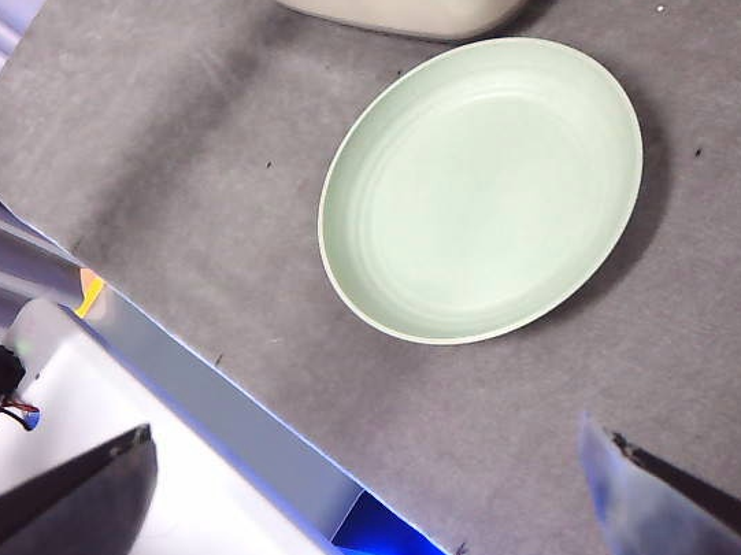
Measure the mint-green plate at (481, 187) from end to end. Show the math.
Actual size ≈ 19.5 cm
Opposite edges: (340, 296), (619, 86)
Size in pixels = √((619 − 340)² + (296 − 86)²) = 349 px
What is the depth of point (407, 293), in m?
0.384
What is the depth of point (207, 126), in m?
0.533
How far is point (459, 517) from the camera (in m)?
0.334
